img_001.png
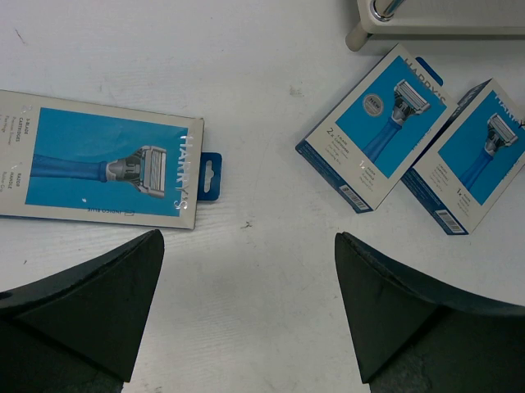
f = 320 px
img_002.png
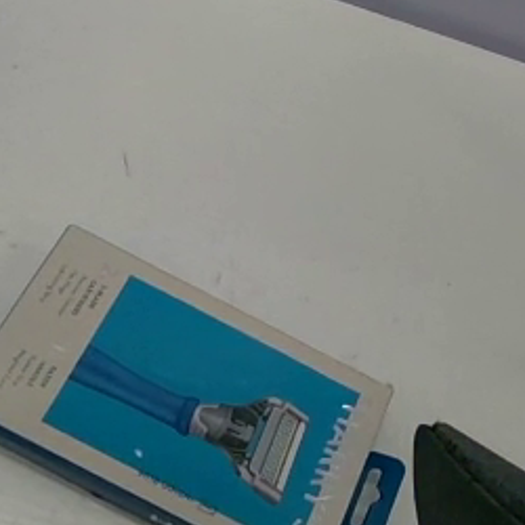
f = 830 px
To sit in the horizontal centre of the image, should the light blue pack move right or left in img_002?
right

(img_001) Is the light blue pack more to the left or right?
right

